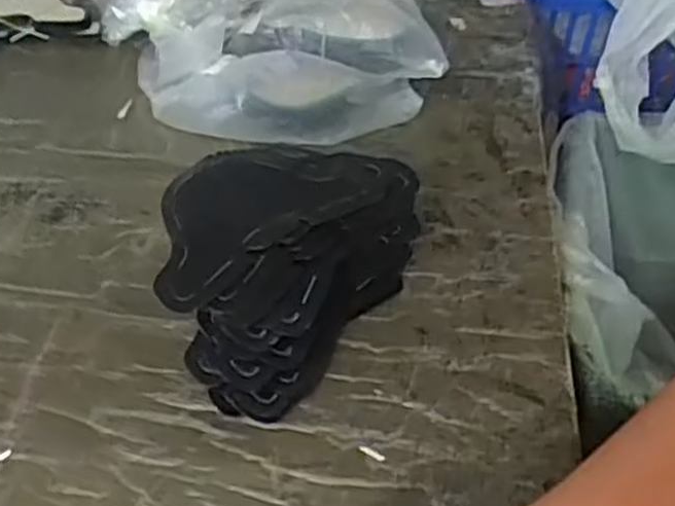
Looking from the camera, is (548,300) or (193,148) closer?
(548,300)

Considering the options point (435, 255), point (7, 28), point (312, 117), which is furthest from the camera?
point (7, 28)

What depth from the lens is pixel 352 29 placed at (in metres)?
0.60

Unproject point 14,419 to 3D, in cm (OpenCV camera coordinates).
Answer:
(-18.0, 9.3, 43.7)

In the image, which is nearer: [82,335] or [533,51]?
[82,335]

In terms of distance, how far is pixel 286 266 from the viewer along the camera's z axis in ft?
1.43

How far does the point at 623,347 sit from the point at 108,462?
54.8 centimetres

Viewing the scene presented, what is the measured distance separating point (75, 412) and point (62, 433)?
0.01m

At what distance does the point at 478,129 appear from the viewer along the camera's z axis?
2.062 ft

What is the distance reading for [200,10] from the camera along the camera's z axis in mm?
628

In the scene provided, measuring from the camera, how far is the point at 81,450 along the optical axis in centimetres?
42.7

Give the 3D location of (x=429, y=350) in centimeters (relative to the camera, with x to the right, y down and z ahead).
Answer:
(5.2, 5.6, 48.0)

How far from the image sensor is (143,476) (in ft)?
1.38

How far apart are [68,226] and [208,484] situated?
0.736 ft

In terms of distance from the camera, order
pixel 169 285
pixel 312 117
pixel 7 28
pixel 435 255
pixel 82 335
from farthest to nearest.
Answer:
pixel 7 28, pixel 312 117, pixel 435 255, pixel 82 335, pixel 169 285

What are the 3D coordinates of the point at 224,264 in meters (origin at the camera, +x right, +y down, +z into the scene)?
(-0.059, 0.006, 0.414)

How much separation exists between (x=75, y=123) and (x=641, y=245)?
60.6 centimetres

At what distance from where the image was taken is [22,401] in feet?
1.46

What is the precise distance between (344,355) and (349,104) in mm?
220

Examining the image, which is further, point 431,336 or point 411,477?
point 431,336

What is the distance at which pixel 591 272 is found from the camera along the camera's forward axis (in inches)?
25.54

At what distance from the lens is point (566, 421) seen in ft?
1.47

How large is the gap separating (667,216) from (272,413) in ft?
1.94
